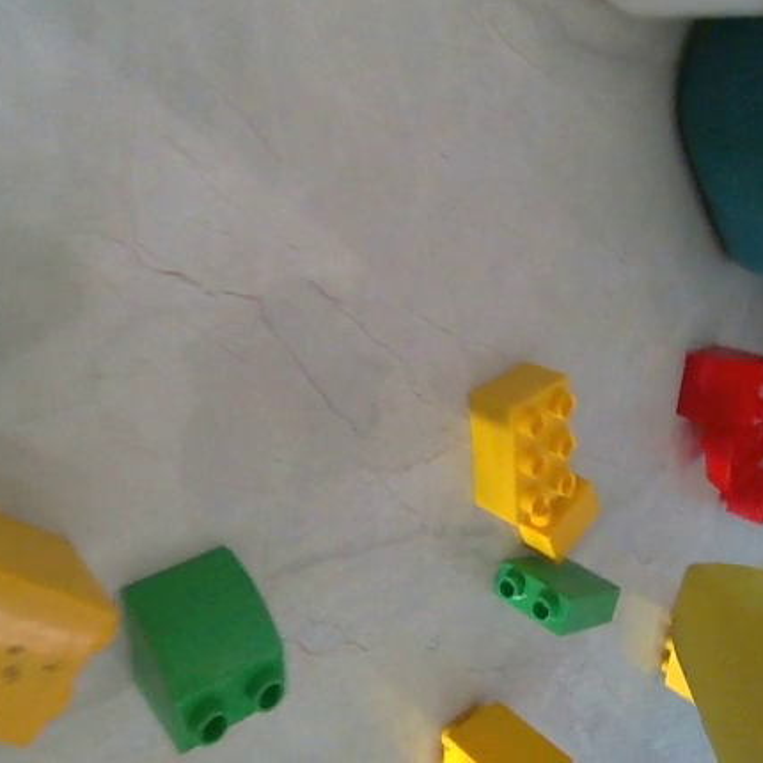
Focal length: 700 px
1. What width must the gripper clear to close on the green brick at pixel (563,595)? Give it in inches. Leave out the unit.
1.9
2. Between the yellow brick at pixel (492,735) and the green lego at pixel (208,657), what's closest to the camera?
green lego
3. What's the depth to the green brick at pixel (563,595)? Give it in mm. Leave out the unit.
260
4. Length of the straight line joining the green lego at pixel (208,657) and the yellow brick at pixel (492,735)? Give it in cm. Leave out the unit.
16.7
